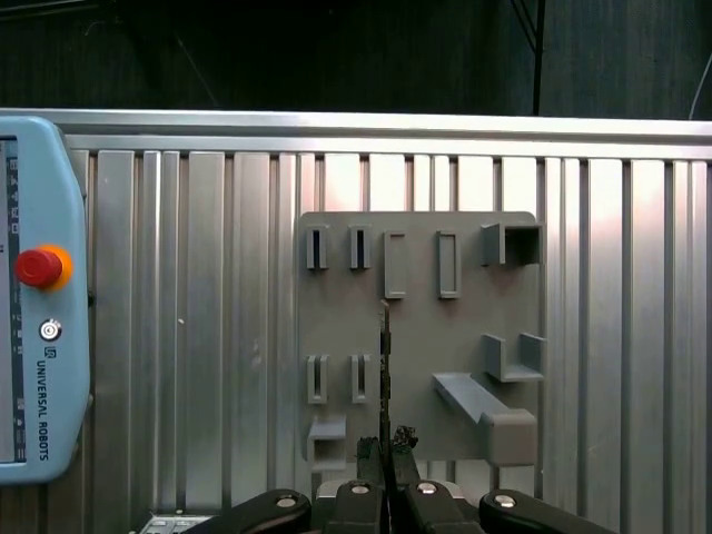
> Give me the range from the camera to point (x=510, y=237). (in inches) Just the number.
15.1
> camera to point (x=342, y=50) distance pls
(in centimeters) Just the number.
121.0
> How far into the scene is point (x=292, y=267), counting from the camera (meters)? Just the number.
0.384
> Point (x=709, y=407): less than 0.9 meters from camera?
Yep.
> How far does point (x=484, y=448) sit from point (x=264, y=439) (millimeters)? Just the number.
208
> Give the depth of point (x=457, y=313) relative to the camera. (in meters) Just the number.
0.382
